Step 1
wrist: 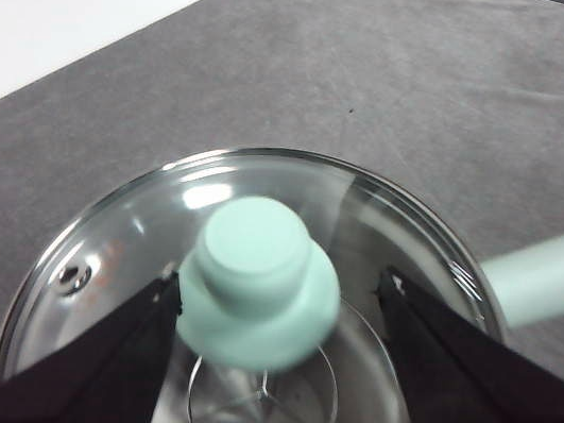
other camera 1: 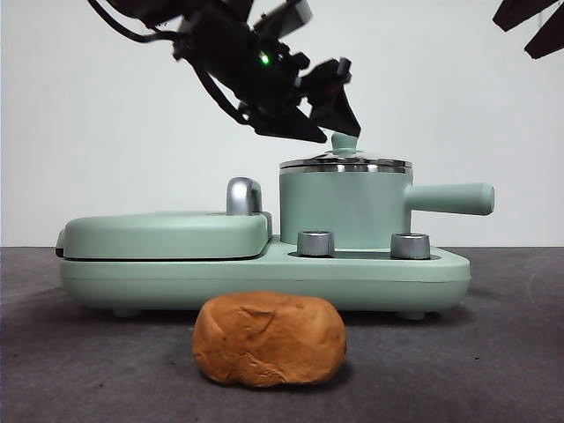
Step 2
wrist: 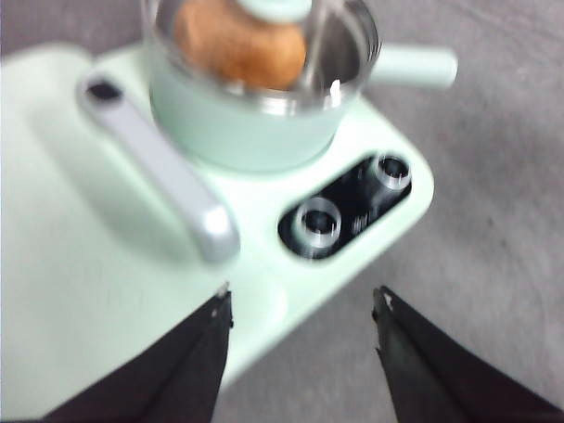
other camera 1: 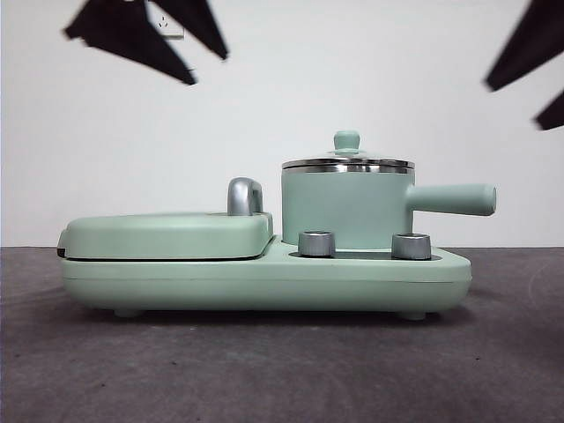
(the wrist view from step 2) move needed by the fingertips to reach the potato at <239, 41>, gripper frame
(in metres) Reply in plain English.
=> Looks like 0.043 m to the left, 0.072 m up and 0.190 m forward.
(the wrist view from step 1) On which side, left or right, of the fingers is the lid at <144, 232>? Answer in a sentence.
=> The answer is left.
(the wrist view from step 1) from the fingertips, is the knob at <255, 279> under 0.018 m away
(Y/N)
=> Y.
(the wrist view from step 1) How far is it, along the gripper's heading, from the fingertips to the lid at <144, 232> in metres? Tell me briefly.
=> Around 0.071 m to go.
